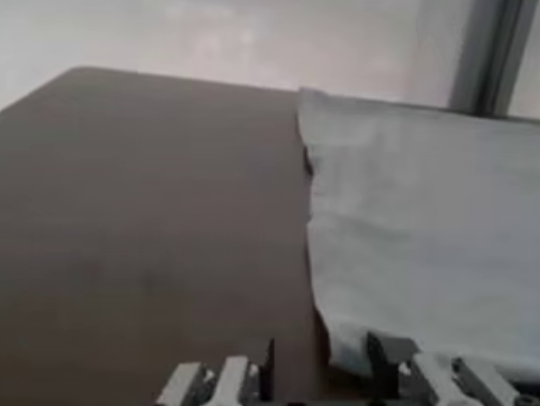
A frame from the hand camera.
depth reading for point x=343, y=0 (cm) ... 81
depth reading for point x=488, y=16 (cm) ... 82
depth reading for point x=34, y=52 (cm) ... 85
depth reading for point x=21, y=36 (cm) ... 84
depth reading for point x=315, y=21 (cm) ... 83
